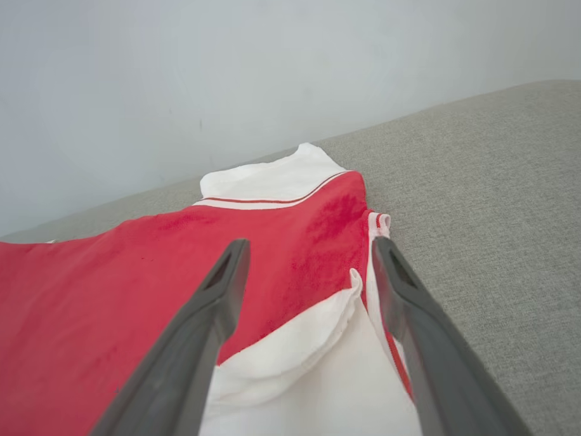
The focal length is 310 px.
**Find the depth of the folded sleeve located at (309, 342). In cm, please. Digits only.**
15.7

**Which sits further from the lens, point (406, 143) or point (242, 127)?**
point (242, 127)

**Which is further into the scene, point (113, 249) or point (46, 32)?**
point (46, 32)

**Find the depth of point (385, 104). In cm, please. Digits only.**
48.4

**What depth would a depth sensor at the camera report for point (304, 72), in cm? Digits only.**
46.4

**Based on this photo, what's the distance between point (46, 32) and the folded sleeve located at (309, 342), in cm? Digits only.**
54.2

**Quick one: depth of point (528, 51), in cm? Digits only.**
42.3

